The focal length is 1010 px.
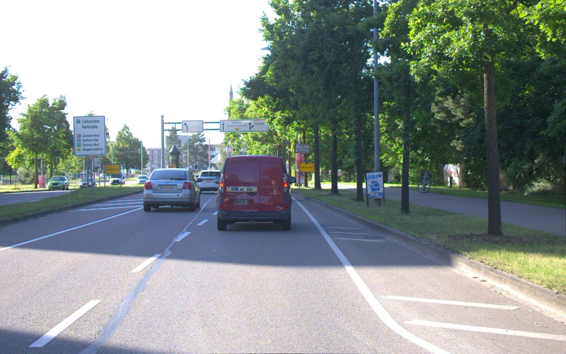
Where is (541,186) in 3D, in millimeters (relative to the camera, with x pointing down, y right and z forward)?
(731, 14816, 57569)

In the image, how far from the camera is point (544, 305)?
11045 millimetres

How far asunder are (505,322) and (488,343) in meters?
1.21

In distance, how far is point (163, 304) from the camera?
36.6 feet

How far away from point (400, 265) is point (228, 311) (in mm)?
5588

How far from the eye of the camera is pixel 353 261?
16.3m

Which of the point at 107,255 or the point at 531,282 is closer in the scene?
the point at 531,282

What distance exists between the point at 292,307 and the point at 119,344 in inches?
110

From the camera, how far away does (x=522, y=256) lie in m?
15.2

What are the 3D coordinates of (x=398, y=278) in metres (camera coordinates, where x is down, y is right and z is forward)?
(1.44, 1.61, 13.84)

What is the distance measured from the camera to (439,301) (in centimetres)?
1161

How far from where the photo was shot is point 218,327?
972cm

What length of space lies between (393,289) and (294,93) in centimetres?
4733

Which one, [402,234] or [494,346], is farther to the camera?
[402,234]

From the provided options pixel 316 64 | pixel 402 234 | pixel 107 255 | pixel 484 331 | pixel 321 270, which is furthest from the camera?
pixel 316 64

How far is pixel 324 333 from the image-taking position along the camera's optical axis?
9.36 meters

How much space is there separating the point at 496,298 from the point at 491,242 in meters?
6.24

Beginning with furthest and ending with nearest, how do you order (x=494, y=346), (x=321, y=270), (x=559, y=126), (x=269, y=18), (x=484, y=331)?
(x=269, y=18) > (x=559, y=126) > (x=321, y=270) > (x=484, y=331) > (x=494, y=346)

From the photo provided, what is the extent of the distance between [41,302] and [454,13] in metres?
9.77

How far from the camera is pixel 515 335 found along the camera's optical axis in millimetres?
9208

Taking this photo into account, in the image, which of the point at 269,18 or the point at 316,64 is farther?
the point at 269,18

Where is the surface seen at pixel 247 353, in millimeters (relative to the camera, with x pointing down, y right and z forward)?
(1476, -280, 8347)

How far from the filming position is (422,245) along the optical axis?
60.6 feet
